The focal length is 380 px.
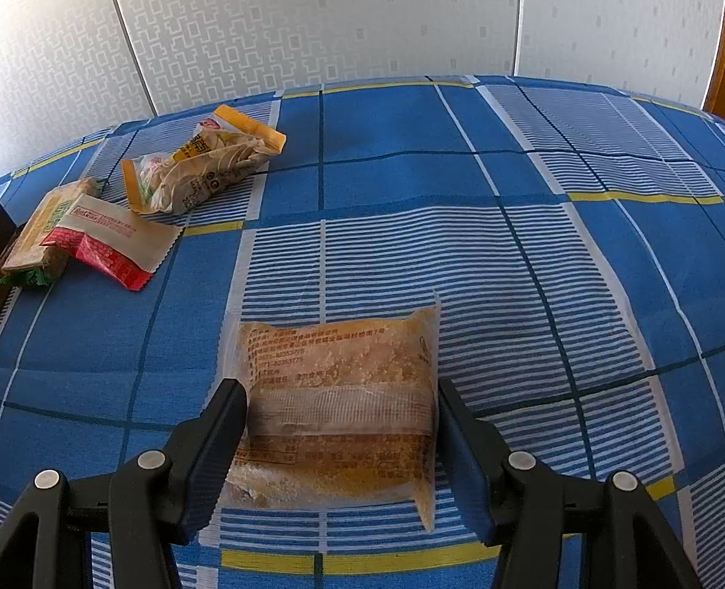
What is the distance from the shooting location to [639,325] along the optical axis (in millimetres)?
136

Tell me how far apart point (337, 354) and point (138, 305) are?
0.114 m

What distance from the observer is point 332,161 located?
0.220 metres

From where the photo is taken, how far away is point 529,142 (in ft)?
0.733

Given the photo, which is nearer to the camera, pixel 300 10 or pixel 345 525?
pixel 345 525

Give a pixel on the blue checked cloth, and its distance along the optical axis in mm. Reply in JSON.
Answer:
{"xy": [557, 225], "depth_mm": 176}

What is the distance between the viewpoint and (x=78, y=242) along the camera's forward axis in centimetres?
16.7

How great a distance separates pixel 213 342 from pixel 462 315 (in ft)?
0.336

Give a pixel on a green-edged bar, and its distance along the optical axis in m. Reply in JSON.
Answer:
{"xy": [37, 238], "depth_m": 0.177}

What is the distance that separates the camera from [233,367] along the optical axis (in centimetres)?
13.9

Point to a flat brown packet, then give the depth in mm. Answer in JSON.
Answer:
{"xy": [337, 397], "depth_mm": 106}

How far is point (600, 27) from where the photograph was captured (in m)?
0.282

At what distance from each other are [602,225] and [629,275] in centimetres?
3.5

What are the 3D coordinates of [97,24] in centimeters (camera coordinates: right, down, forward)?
(-26.0, -27.1, 23.2)

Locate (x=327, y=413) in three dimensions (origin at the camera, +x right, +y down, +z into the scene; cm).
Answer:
(-1.0, 3.4, 10.4)

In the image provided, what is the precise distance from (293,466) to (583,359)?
0.114 meters

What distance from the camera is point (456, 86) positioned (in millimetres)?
280

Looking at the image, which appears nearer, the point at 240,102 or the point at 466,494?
the point at 466,494

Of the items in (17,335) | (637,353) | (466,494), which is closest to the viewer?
(466,494)

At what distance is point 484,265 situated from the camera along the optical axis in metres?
0.163
